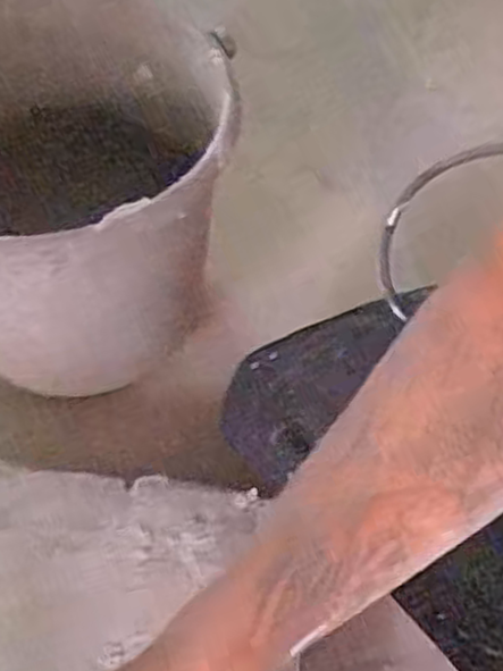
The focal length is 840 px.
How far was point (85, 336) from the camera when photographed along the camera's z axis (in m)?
0.642

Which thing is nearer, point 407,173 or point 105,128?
point 105,128

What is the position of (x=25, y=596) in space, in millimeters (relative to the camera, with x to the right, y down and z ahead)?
(-165, 190, 605)

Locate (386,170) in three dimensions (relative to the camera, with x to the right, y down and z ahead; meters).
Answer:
(0.152, -0.186, 0.957)

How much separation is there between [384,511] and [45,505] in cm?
36.6

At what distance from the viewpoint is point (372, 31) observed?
109.6 cm

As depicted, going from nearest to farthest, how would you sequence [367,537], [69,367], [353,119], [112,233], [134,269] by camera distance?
[367,537] → [112,233] → [134,269] → [69,367] → [353,119]

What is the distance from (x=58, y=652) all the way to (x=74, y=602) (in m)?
0.035

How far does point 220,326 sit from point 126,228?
29.2 cm

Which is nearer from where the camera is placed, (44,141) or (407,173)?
(44,141)

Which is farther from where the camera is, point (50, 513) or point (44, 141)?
point (44, 141)

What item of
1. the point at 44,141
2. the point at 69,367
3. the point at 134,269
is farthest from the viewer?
the point at 44,141

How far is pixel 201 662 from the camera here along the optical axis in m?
0.327

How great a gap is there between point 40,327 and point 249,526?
219 mm

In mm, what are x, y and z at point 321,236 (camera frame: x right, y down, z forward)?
(72, -101, 866)

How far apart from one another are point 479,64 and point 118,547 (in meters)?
0.727

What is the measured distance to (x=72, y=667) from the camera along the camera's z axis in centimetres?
58.4

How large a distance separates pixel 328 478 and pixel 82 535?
0.331m

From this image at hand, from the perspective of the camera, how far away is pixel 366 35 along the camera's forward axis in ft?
3.574

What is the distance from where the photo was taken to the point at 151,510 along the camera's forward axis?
0.644 m

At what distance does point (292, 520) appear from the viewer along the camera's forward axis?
0.347m

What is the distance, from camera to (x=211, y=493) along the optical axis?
0.657 metres

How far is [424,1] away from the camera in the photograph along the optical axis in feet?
3.703
